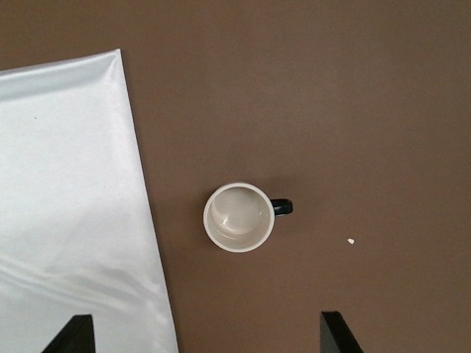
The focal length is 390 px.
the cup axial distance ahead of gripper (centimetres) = 43
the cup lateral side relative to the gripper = right
